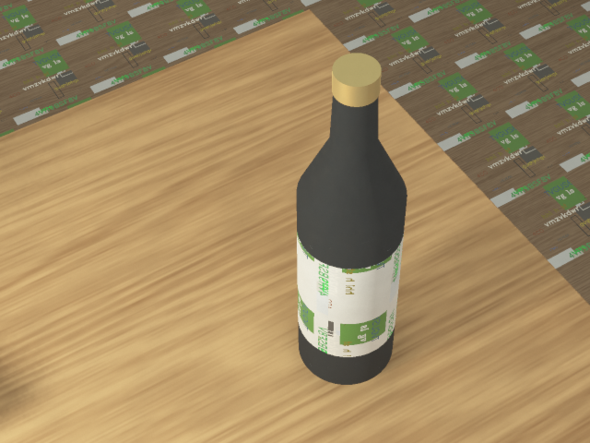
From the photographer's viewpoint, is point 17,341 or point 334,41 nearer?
point 17,341

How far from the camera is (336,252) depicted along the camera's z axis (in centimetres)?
80.6

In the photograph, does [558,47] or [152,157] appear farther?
[558,47]

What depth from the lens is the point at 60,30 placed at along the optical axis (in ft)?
8.216

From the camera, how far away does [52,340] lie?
963mm

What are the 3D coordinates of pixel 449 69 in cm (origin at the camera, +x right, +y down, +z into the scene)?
(31.4, -30.8, 241.7)

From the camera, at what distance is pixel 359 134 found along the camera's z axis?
0.747 metres

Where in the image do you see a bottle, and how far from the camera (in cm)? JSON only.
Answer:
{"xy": [349, 235], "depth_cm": 79.0}

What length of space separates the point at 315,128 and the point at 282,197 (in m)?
0.090

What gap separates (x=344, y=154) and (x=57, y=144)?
1.386 ft

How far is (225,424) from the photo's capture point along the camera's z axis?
91.2 centimetres

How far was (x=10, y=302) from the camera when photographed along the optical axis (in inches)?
38.87

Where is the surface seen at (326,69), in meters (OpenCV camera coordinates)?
(0.031, -0.148, 1.161)

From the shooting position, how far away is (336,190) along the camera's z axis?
2.549ft

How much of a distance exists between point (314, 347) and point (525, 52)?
5.466 feet

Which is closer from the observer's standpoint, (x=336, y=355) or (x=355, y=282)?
(x=355, y=282)

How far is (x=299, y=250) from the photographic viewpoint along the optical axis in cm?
84.5

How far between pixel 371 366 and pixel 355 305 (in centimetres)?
9.0
